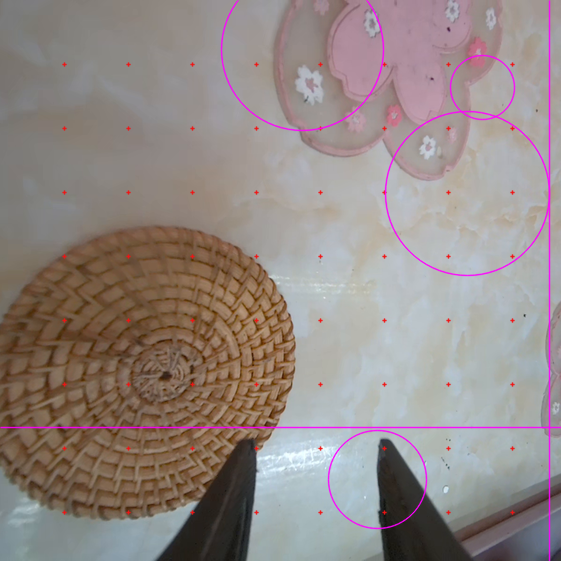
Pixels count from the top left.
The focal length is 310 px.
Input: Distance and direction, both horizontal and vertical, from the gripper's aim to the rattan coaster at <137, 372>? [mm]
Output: 65 mm to the left, 5 mm up
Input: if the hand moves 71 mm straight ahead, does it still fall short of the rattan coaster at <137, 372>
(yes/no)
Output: No
